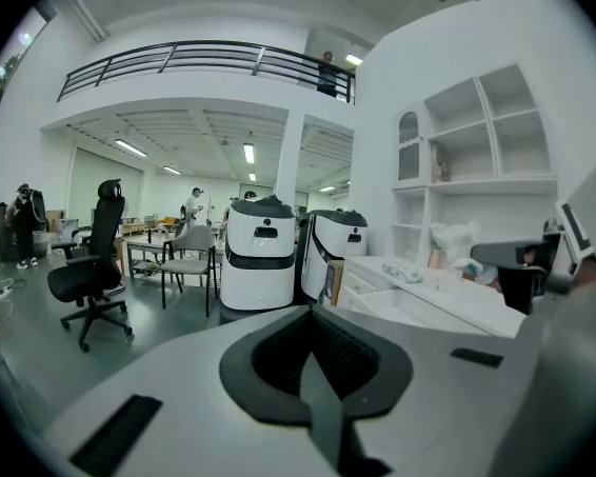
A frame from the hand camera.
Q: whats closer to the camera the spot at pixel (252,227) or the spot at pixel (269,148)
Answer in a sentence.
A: It's the spot at pixel (252,227).
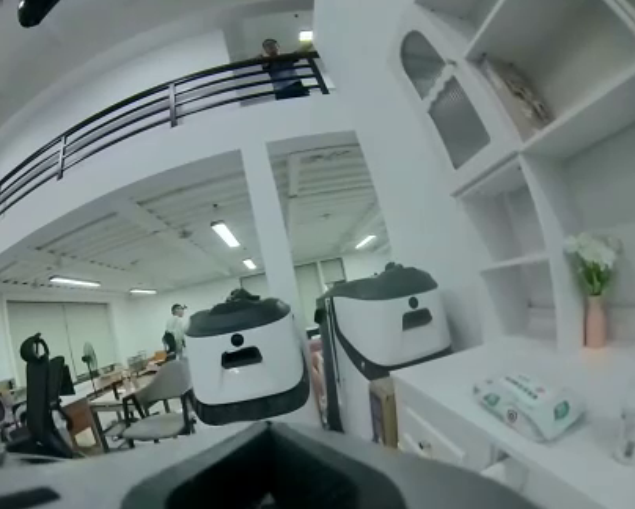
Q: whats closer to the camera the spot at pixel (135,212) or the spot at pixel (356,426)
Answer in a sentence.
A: It's the spot at pixel (356,426).
